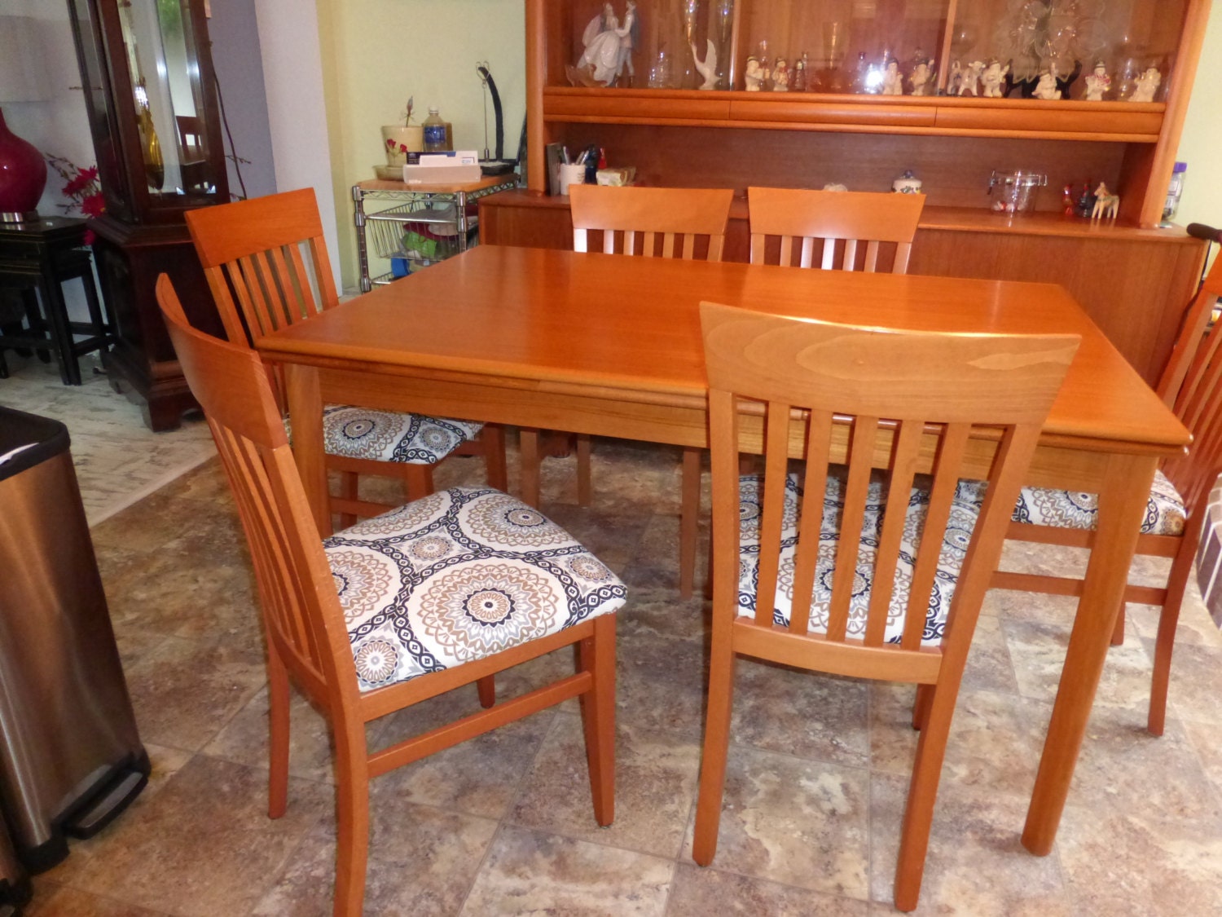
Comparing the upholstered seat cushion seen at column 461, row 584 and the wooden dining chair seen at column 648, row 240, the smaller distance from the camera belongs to the upholstered seat cushion.
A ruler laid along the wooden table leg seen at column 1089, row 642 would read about 0.56 m.
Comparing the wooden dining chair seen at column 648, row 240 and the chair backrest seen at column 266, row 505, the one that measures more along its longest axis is the wooden dining chair.
